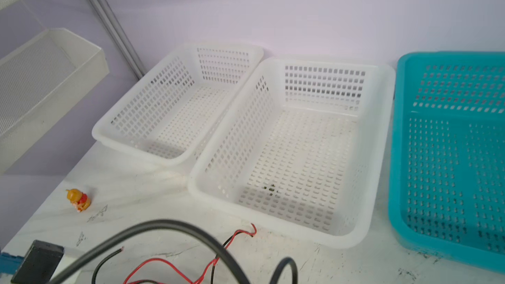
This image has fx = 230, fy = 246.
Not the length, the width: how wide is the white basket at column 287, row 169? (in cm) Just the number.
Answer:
26.4
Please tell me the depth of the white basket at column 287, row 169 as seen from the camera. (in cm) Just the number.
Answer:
45.7
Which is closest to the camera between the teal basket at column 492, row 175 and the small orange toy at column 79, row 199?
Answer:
teal basket
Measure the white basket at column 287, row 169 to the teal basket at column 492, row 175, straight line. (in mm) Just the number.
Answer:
334
